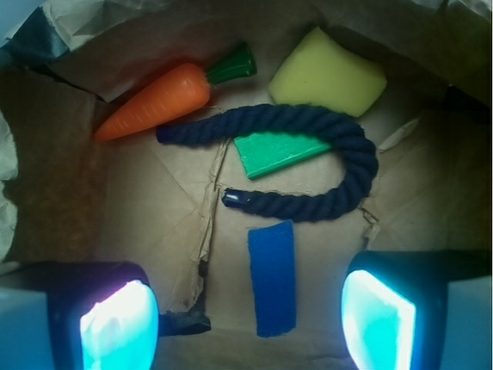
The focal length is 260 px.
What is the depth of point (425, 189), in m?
0.16
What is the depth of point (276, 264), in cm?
15.8
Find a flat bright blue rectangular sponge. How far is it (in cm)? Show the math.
Pixel: (273, 279)
Endpoints: (270, 226), (277, 335)
Span in the image = √((277 − 270)² + (335 − 226)²) = 109 px
True span ≈ 6.9 cm
Depth = focal length × true span ÷ span in the image = 260 × 6.9 ÷ 109 = 16.5 cm
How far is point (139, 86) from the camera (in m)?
0.18
